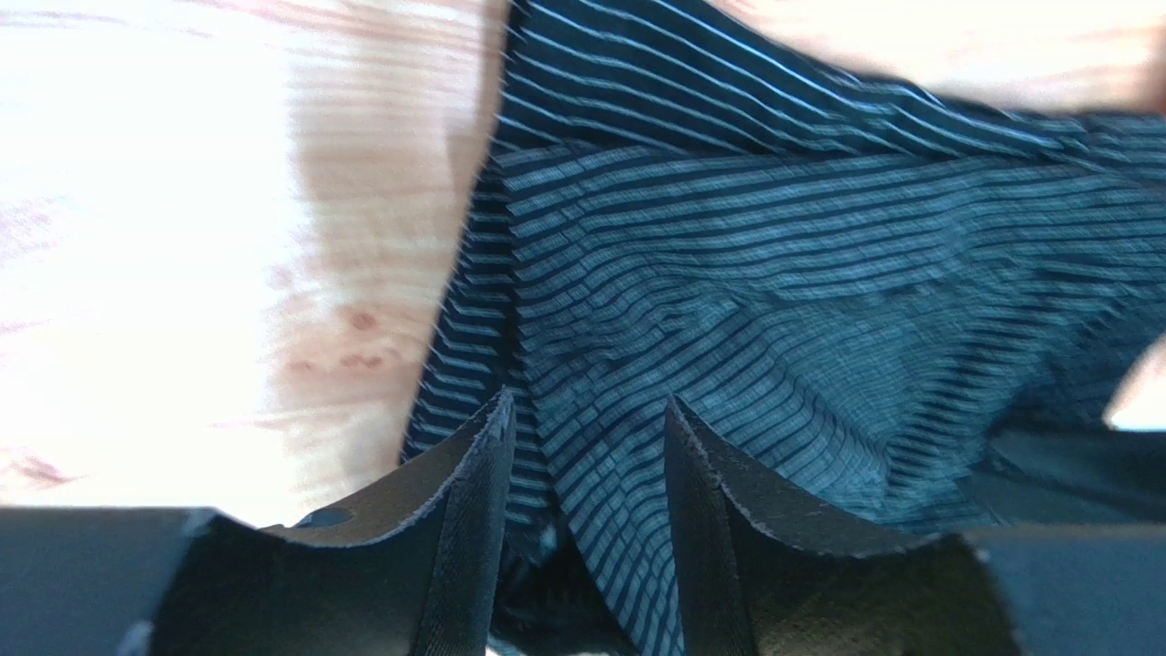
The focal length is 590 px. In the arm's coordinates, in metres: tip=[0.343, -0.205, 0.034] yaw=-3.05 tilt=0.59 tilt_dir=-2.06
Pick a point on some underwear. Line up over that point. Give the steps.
Underwear: at (767, 272)
Where the gripper would land: (572, 386)
Offset right in the image ≈ 0.061 m
Offset up in the image ≈ 0.024 m
Image right, in the arm's axes = (cos(yaw), sin(yaw)) = (cos(-3.05), sin(-3.05)) = (-0.996, -0.091)
Image up, in the arm's axes = (-sin(yaw), cos(yaw)) = (0.091, -0.996)
Move = offset right × image right + offset up × image up = 0.061 × (-0.996, -0.091) + 0.024 × (0.091, -0.996) = (-0.059, -0.029) m
Goal = tip + move = (0.343, -0.205) + (-0.059, -0.029) = (0.284, -0.234) m
Length of the move = √((-0.059)² + (-0.029)²) = 0.066 m
Lined up before the move (within 0.02 m)? 0.066 ≥ 0.02, so no
